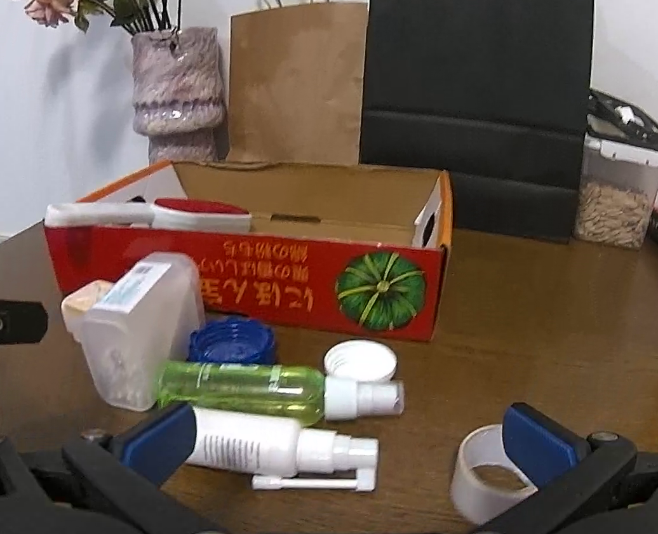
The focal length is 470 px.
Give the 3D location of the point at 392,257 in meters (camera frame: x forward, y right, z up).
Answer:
(0.293, 0.040, 0.006)

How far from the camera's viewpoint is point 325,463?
200mm

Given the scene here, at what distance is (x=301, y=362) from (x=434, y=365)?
85mm

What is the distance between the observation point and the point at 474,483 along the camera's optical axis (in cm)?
17.8

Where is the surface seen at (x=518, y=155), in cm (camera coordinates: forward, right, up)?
(48.3, 20.7, 12.6)

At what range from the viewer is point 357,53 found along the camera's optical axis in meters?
0.543

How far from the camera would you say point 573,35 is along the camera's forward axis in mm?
412

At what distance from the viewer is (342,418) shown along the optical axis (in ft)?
0.765

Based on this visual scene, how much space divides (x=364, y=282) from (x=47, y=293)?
0.295 metres

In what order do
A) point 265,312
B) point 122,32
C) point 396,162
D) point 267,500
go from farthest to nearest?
point 122,32, point 396,162, point 265,312, point 267,500

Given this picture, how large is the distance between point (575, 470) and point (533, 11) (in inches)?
19.69

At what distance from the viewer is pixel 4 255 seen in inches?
18.66

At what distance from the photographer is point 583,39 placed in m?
0.409

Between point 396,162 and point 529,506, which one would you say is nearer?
point 529,506

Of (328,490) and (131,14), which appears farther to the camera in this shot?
(131,14)

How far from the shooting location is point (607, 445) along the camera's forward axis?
77 millimetres

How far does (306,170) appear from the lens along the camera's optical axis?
20.36 inches

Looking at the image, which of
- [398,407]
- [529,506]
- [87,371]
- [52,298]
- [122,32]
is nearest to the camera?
[529,506]

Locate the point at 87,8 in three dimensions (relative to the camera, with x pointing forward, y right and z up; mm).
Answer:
(527, -339, 365)

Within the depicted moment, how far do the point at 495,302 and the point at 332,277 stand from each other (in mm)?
148

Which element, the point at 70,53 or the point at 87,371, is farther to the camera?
the point at 70,53

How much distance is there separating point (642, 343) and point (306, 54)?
19.58 inches

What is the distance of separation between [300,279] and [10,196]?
3.202 ft
